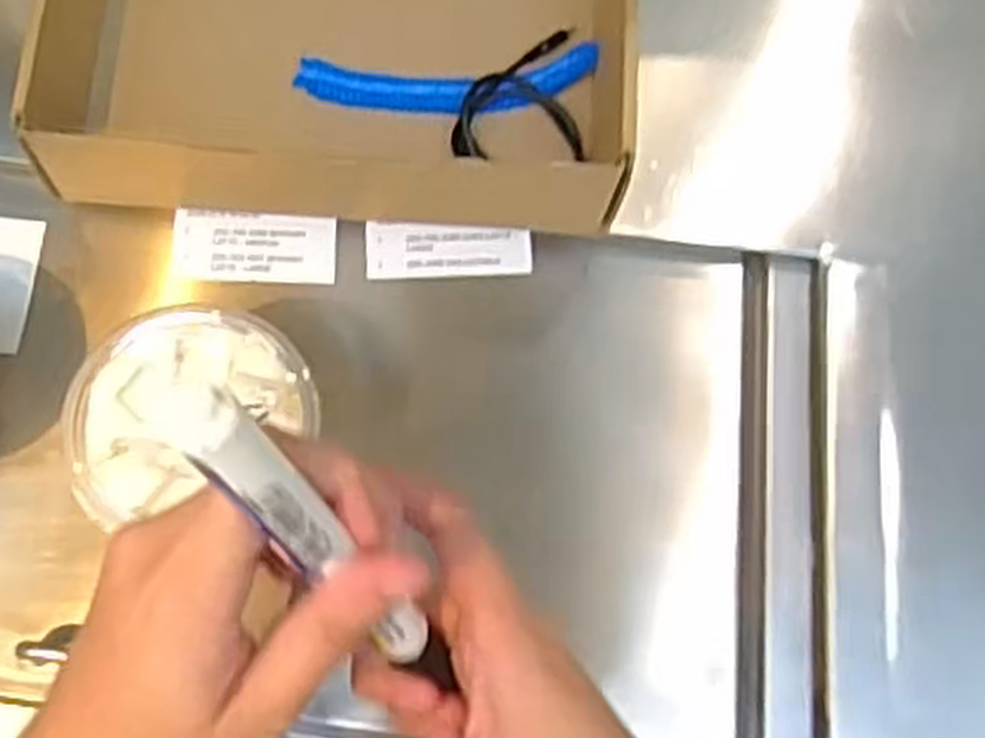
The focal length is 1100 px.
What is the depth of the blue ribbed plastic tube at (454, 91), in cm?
55.2
